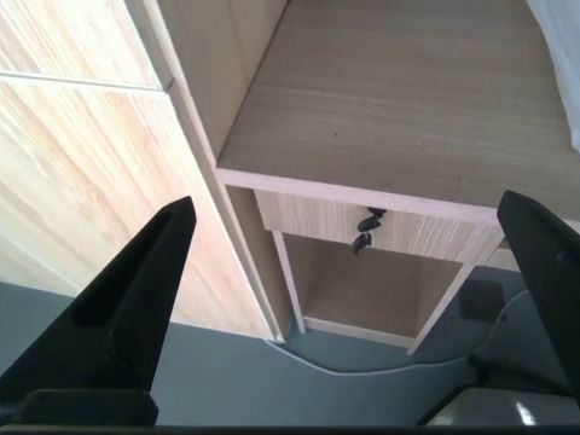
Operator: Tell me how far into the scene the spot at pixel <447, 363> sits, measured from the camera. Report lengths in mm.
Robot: 961 mm
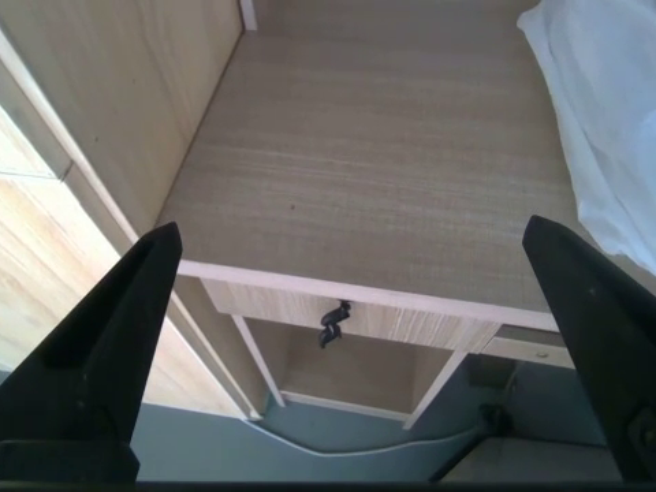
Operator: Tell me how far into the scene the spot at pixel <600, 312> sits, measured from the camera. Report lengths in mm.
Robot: 96 mm
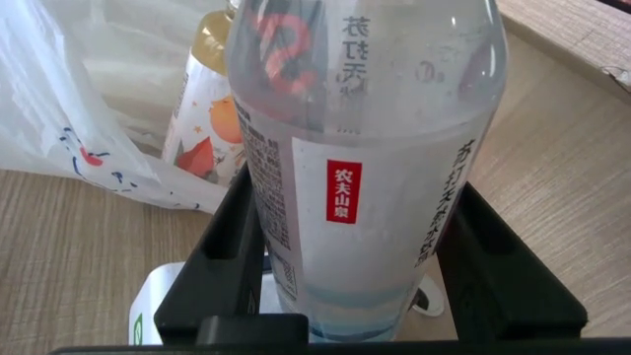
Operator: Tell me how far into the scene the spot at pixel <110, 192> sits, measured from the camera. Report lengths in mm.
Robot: 256 mm
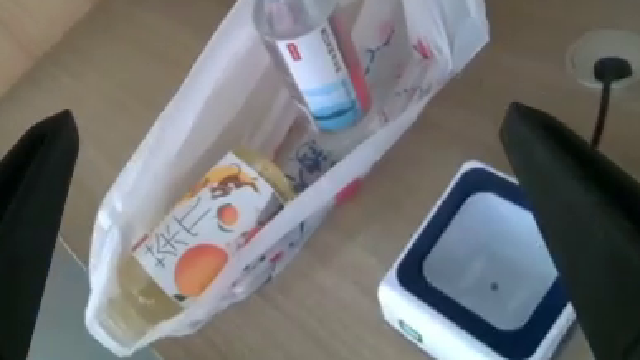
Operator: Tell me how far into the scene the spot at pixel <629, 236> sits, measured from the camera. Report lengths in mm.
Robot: 89 mm
